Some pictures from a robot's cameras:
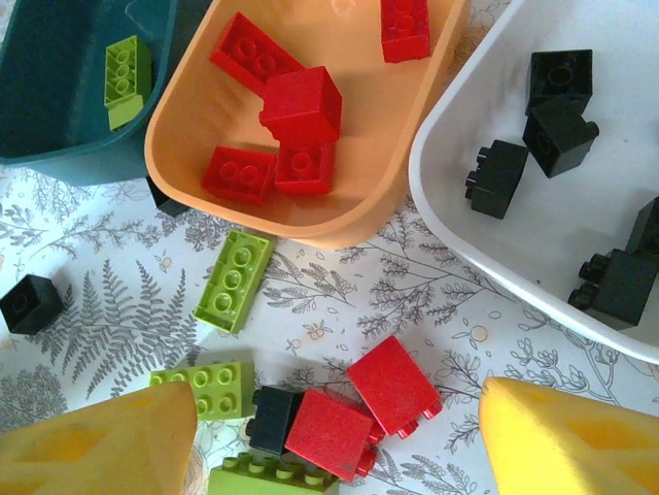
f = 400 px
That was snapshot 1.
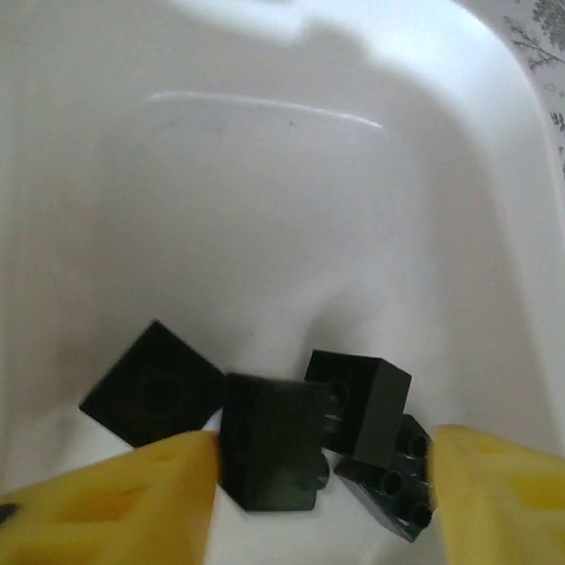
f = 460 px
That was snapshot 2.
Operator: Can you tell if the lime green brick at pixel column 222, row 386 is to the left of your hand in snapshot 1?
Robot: yes
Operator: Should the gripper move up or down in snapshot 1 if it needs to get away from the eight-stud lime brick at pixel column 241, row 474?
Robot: up
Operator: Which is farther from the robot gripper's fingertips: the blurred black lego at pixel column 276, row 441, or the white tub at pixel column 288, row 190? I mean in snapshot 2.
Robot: the white tub
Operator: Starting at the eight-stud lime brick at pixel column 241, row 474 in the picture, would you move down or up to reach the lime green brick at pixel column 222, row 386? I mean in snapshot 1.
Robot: up
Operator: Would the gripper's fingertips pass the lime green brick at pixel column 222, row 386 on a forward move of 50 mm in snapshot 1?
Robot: no
